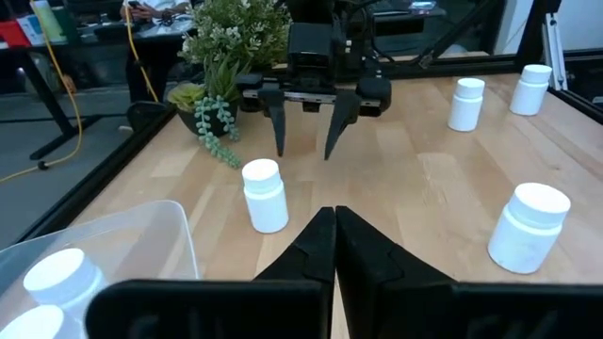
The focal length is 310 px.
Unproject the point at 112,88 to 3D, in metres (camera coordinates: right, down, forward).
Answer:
(-2.119, -0.927, 3.339)

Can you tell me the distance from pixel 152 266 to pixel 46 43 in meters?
2.232

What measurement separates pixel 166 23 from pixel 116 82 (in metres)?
1.735

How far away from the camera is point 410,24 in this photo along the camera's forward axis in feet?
3.042

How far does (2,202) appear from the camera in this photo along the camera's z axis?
6.150 ft

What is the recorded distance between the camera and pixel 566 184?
13.67 inches

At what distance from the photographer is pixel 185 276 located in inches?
11.33

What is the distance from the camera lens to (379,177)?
1.268ft

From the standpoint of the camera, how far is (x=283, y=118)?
1.174 ft

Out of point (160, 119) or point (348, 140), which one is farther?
point (160, 119)

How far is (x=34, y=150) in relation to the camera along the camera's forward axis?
7.998ft

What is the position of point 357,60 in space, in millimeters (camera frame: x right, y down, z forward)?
(114, -242, 657)

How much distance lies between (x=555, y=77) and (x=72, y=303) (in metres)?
0.772

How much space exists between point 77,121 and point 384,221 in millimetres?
3264

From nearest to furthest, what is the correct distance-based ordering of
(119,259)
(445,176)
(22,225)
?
(119,259) < (445,176) < (22,225)

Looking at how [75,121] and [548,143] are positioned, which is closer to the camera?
[548,143]

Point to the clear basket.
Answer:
(122, 239)

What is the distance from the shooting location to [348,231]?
3.43 inches
